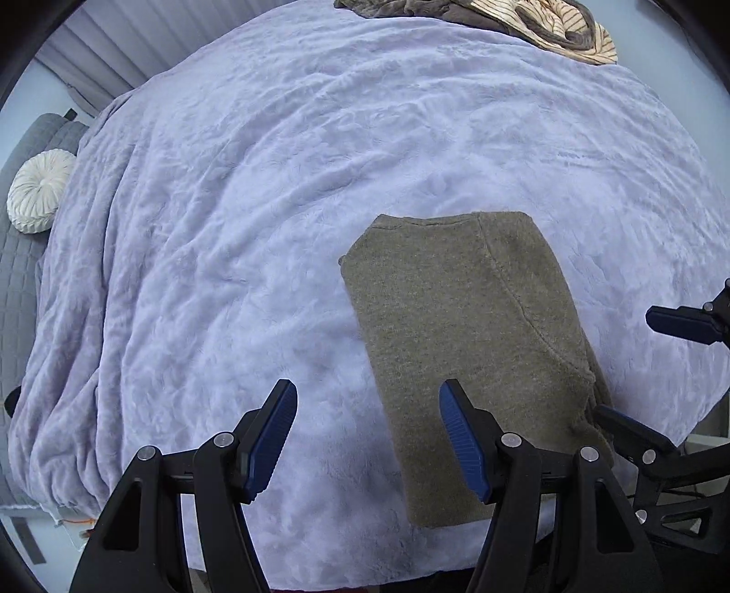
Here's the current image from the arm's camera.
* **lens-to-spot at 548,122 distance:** 28 centimeters
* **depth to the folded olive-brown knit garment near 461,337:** 22 centimeters
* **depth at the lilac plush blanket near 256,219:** 34 centimeters
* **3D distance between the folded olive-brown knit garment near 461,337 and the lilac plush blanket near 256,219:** 29 centimeters
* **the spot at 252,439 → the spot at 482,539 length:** 25 centimeters
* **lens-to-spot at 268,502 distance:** 24 centimeters
